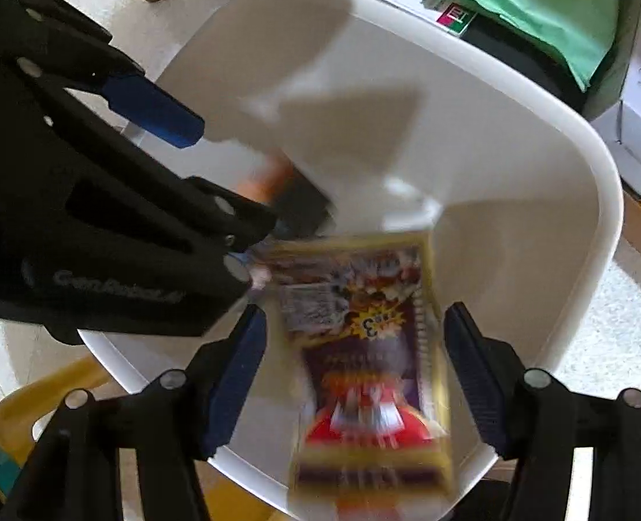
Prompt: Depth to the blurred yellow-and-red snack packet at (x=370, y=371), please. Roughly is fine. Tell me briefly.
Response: I'd estimate 103 millimetres.

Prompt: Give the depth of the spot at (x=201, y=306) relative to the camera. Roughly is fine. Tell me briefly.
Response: The spot at (x=201, y=306) sits about 70 millimetres away.

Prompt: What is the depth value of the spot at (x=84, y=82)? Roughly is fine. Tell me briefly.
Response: About 93 millimetres.

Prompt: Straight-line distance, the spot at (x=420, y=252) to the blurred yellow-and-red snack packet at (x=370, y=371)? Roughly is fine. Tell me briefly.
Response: approx 39 millimetres

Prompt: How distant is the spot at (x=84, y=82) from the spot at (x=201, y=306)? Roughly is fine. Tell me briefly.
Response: The distance is about 95 millimetres.

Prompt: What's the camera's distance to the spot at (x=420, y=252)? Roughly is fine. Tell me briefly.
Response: I'd say 103 millimetres.

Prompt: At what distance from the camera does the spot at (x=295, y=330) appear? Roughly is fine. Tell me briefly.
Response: It's roughly 107 millimetres from the lens.

